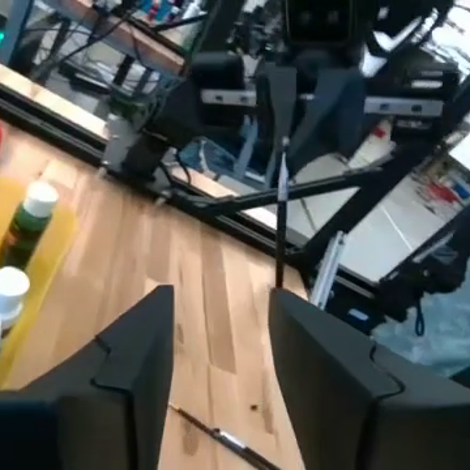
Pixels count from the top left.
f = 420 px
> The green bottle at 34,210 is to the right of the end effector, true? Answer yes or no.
no
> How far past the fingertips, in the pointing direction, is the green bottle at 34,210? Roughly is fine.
roughly 29 centimeters
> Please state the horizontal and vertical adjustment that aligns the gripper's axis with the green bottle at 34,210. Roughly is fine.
15 centimeters to the left; 6 centimeters down
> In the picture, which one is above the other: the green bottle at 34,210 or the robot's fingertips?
the green bottle at 34,210
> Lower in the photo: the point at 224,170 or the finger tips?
the finger tips
